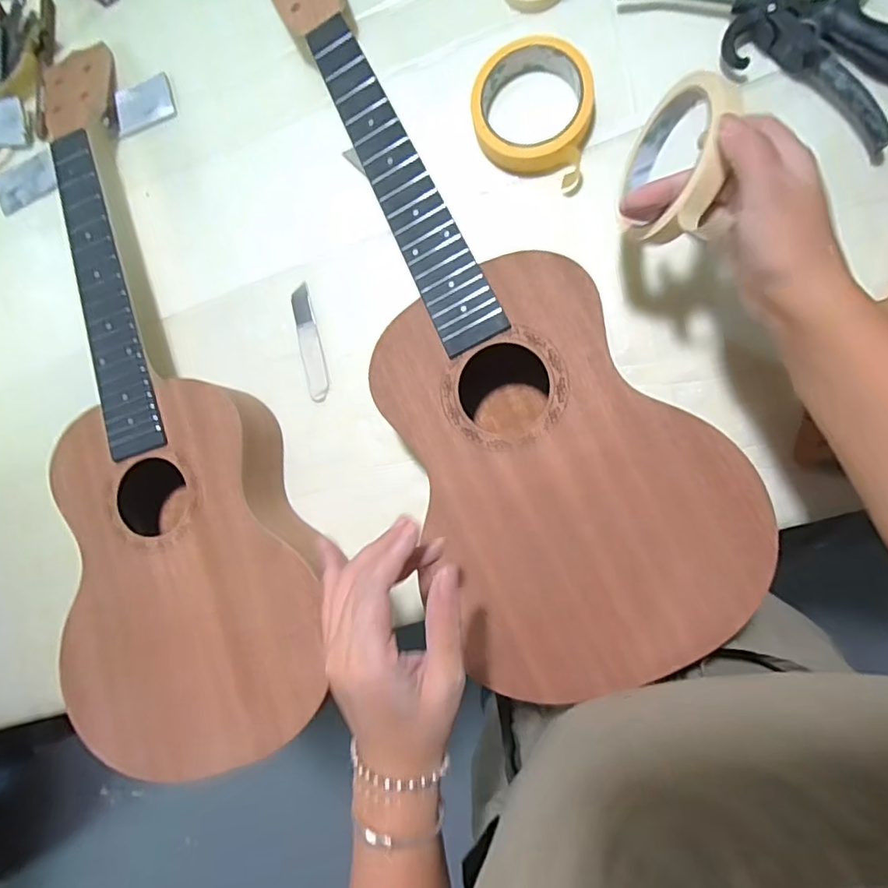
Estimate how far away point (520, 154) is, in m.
0.427
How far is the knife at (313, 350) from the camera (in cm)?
49.0
